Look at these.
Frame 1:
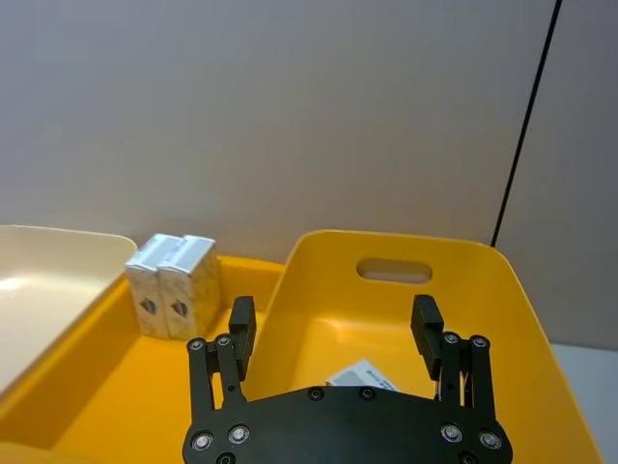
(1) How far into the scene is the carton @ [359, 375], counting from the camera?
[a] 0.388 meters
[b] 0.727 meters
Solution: [a] 0.388 meters
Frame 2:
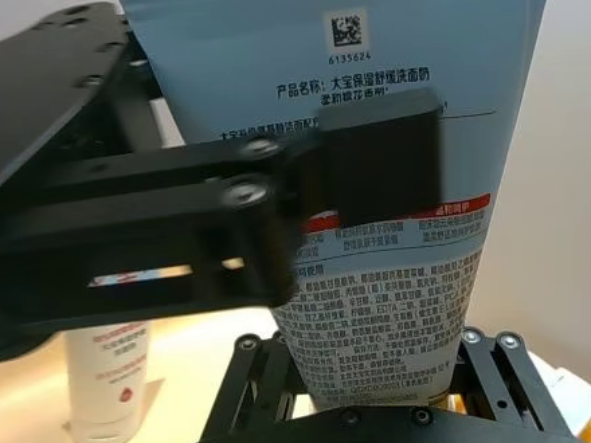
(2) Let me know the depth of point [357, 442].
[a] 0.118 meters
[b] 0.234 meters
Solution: [a] 0.118 meters
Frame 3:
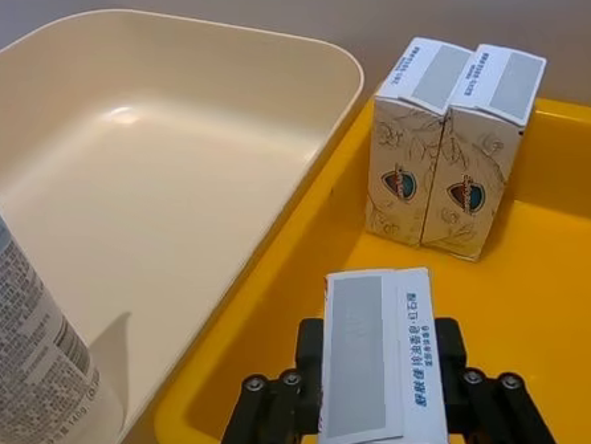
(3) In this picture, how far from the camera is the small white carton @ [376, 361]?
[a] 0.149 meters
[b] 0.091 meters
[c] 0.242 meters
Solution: [a] 0.149 meters
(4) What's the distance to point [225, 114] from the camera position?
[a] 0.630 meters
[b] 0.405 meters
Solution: [b] 0.405 meters
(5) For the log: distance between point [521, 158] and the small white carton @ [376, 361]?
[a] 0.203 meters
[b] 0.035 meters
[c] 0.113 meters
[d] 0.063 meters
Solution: [a] 0.203 meters
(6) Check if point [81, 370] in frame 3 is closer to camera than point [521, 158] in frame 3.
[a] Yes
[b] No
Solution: [a] Yes
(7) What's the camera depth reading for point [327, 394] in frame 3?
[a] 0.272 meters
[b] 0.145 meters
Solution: [b] 0.145 meters
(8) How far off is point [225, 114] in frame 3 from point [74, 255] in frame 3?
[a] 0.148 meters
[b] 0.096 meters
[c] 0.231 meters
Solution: [a] 0.148 meters
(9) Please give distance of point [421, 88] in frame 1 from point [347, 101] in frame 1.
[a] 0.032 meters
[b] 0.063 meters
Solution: [b] 0.063 meters
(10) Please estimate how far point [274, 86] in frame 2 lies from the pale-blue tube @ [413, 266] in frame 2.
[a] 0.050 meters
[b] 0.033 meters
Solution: [a] 0.050 meters
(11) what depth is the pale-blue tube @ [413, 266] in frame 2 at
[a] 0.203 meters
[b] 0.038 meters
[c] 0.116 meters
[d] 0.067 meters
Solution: [c] 0.116 meters
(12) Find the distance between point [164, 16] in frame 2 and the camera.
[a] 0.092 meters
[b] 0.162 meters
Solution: [a] 0.092 meters
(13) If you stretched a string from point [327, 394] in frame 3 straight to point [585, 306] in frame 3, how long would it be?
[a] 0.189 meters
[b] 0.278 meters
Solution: [a] 0.189 meters
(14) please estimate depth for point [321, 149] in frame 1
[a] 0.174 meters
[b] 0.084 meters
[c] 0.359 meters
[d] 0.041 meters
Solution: [c] 0.359 meters
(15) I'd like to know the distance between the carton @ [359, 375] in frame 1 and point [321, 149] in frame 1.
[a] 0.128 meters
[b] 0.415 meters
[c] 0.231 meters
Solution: [c] 0.231 meters
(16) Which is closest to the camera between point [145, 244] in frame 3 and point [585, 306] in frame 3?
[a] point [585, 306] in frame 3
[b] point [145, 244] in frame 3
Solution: [a] point [585, 306] in frame 3
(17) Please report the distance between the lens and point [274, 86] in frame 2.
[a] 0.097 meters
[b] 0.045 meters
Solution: [a] 0.097 meters
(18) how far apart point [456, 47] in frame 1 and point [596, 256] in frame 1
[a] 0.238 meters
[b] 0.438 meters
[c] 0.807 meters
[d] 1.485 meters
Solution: [a] 0.238 meters
